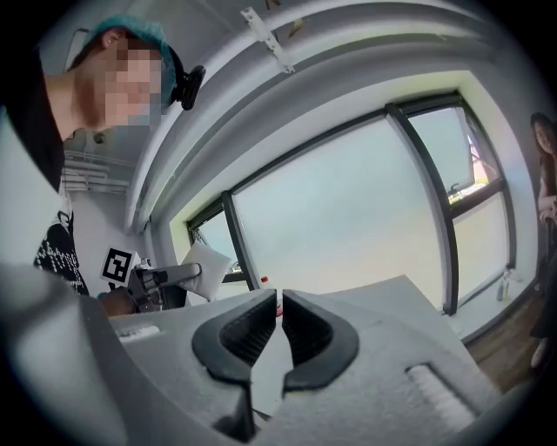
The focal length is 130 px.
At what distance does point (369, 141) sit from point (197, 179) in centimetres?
152.9

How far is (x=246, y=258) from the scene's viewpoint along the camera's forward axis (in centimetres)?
122.9

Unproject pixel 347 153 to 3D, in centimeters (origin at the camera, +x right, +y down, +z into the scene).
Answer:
(52.3, -52.3, 88.3)

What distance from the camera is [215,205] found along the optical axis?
1.404 m

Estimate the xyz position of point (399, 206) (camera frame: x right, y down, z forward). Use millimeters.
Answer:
(843, -102, 730)

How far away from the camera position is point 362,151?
0.832 m

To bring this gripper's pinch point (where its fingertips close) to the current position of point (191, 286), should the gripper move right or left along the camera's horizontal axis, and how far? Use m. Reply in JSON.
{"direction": "left", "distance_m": 0.162}

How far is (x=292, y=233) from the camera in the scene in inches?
43.14

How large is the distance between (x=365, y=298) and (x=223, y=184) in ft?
4.330

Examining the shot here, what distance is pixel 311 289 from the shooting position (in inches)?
40.54

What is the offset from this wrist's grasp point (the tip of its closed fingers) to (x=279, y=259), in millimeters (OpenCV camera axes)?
(7, 287, 1050)

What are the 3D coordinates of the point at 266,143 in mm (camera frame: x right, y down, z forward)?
(-90, -540, 827)

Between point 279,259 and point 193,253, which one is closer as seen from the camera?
point 193,253

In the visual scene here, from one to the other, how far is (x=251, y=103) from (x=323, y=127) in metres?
0.535

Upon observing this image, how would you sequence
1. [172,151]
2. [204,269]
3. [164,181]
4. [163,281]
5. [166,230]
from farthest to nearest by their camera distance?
[166,230] → [164,181] → [172,151] → [204,269] → [163,281]

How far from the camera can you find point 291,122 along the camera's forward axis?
69.9 cm

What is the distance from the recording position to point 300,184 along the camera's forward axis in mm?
1058

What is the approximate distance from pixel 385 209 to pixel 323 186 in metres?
0.492

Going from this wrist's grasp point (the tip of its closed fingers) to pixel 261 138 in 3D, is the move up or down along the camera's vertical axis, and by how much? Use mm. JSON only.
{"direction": "up", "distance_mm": 609}

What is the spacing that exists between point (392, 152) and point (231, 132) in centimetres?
124.4

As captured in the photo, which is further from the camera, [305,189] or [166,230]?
[166,230]

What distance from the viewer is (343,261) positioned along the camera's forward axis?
0.918 m

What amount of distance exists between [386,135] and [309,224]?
949mm

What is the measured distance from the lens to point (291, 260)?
1103 millimetres

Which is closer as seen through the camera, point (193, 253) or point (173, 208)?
point (193, 253)

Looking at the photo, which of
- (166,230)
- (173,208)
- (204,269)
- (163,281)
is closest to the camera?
(163,281)

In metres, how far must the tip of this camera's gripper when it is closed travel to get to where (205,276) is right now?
0.189
